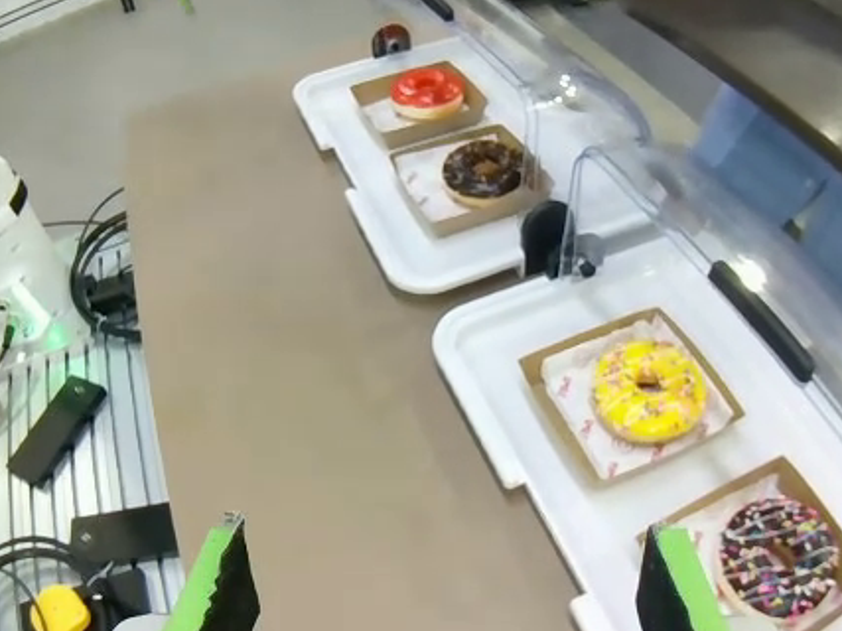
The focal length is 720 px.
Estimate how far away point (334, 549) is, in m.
0.527
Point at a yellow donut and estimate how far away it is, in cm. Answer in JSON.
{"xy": [649, 385], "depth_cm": 55.1}
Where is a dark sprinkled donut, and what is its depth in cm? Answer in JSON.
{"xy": [781, 553], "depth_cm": 44.0}
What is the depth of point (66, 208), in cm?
224.6
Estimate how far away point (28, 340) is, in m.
0.878
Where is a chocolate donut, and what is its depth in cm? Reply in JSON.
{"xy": [482, 172], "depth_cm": 75.1}
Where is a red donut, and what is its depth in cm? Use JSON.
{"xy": [426, 93], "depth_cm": 85.7}
